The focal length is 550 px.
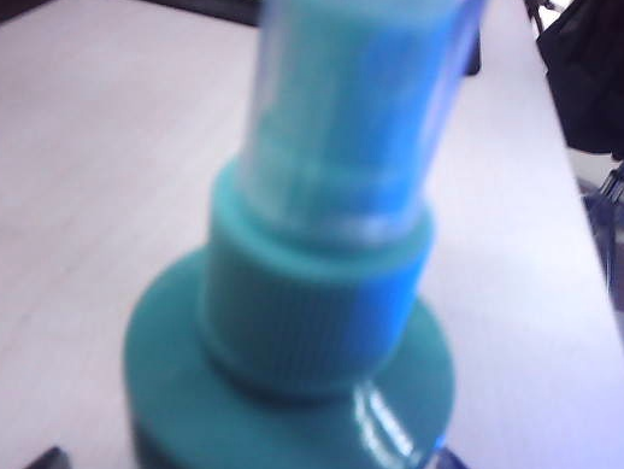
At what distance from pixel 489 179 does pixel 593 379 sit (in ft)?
0.348

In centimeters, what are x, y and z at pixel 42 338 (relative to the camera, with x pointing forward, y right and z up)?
(14.8, -7.3, -2.8)

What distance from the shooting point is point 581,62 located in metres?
1.039

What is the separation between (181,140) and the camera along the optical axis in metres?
0.234

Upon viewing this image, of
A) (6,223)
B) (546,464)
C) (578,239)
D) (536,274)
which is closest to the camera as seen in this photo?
(546,464)

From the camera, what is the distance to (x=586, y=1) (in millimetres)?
1034

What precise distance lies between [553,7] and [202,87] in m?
2.699

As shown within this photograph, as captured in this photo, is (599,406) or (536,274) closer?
(599,406)

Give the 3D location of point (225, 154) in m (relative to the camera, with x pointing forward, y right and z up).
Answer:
(0.231, -0.036, 0.034)

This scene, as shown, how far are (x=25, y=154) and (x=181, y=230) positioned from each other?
0.073 metres

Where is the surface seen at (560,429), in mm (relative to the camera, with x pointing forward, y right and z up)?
(152, 68, -54)

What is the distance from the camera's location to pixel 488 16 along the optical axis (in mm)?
432

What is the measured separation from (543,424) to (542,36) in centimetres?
124.1

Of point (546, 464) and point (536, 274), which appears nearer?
point (546, 464)

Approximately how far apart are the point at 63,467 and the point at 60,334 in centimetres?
6.5

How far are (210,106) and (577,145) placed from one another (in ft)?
3.141

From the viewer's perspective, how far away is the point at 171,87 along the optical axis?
26.9cm

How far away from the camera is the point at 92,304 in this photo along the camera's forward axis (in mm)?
159

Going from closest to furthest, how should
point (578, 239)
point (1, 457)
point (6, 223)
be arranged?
point (1, 457) → point (6, 223) → point (578, 239)

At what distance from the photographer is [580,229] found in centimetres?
22.8

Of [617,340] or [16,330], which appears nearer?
[16,330]

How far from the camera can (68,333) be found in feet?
0.493

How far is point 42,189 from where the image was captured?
0.195 metres
